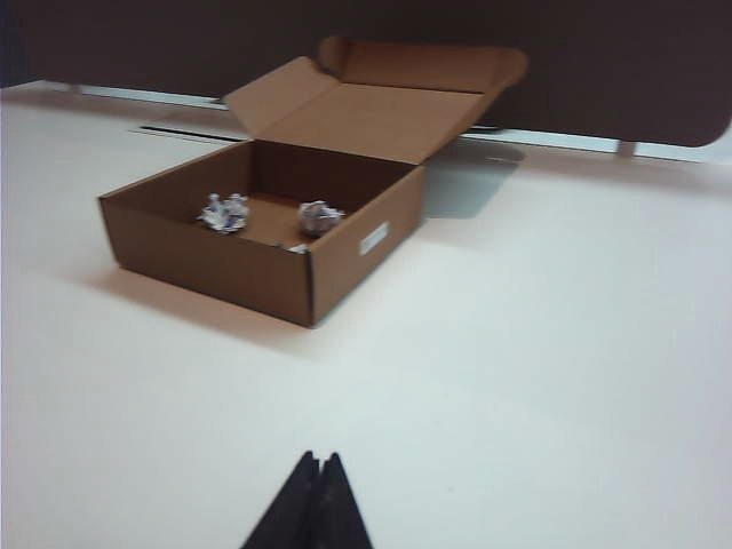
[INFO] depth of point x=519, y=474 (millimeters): 265
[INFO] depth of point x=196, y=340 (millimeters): 361
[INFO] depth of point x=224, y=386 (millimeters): 322
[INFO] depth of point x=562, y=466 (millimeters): 269
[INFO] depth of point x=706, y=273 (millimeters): 424
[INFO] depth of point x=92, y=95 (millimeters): 1002
